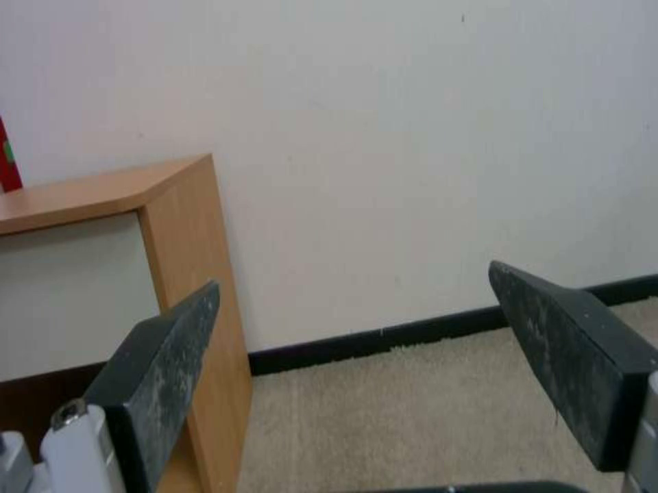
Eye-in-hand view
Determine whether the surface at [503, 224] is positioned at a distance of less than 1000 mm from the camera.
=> yes
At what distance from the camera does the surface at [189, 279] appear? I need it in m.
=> 0.522 m
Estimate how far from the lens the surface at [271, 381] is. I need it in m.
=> 0.863 m
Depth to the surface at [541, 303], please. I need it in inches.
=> 3.9 in
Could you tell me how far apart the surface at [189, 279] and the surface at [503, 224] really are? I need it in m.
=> 0.733 m
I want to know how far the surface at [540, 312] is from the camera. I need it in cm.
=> 9.9 cm
